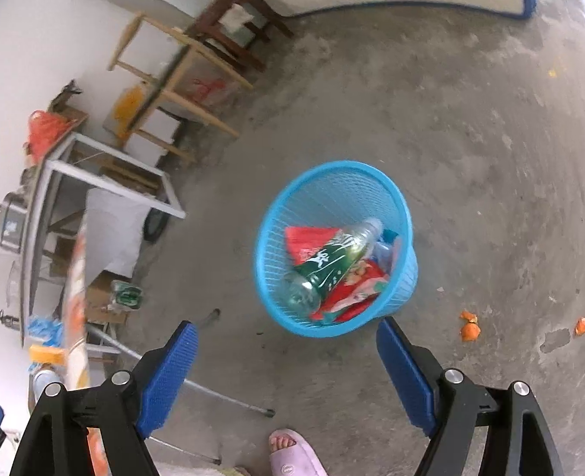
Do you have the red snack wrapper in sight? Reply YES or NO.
YES.
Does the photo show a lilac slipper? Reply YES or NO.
YES.
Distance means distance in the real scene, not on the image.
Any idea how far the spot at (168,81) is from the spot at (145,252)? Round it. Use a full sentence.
The vector from the spot at (168,81) to the spot at (145,252) has a length of 100 centimeters.
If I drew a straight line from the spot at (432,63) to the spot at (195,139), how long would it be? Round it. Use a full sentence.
The distance of the spot at (432,63) from the spot at (195,139) is about 126 centimeters.
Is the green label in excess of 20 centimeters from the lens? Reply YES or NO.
YES.
